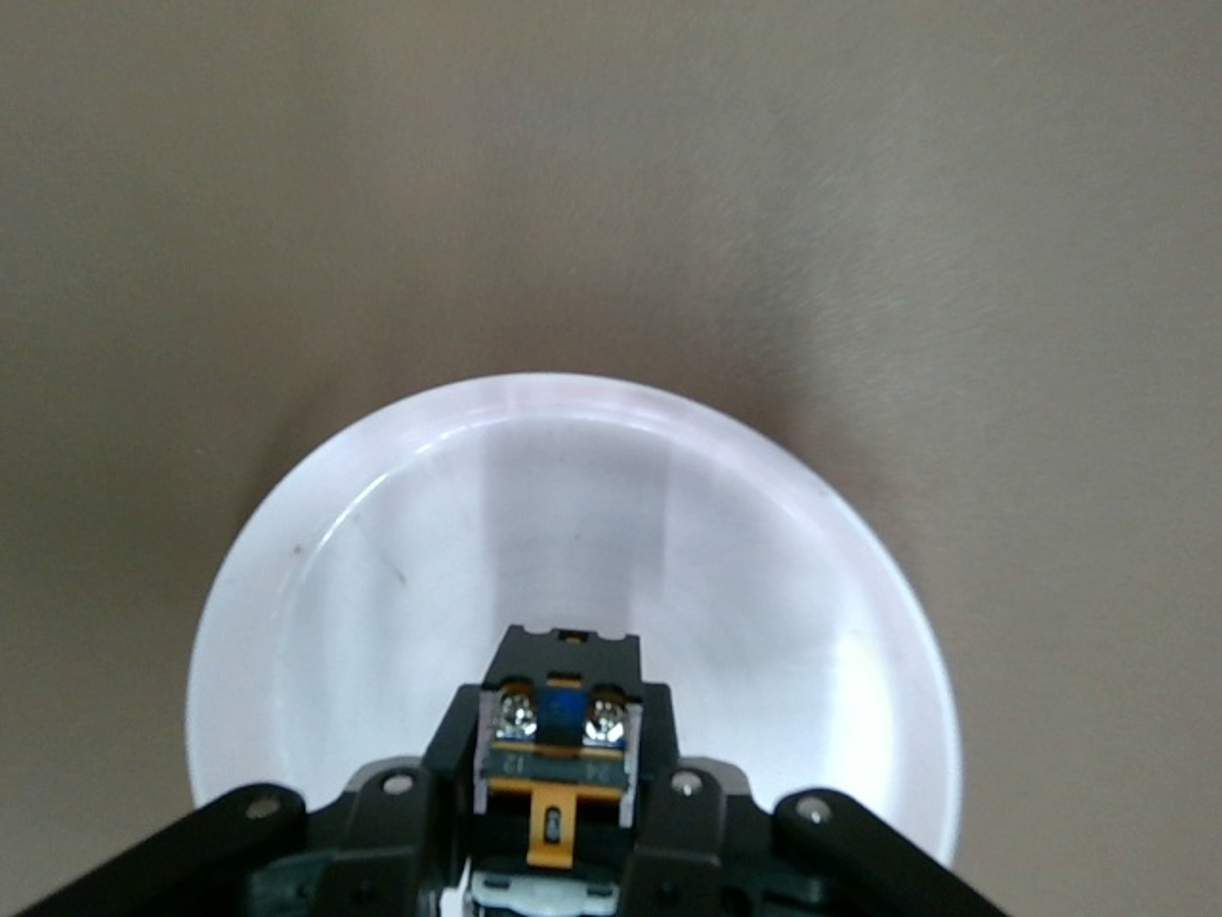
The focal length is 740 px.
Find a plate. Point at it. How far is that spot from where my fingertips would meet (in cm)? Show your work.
Where the fingertips would meet: at (567, 730), depth: about 16.4 cm
Plate: at (545, 501), depth: about 17.7 cm
Forward = object depth - fingertip depth = 17.7 - 16.4 = 1.3 cm
Right of the fingertips: about -0.6 cm
Down from the fingertips: about -5.0 cm
Total distance = sqrt(forward^2 + right^2 + down^2) = sqrt(1.3^2 + (-0.6)^2 + (-5.0)^2) = 5.2 cm
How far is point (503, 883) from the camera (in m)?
0.116
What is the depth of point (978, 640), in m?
0.176
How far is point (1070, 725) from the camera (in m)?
0.176
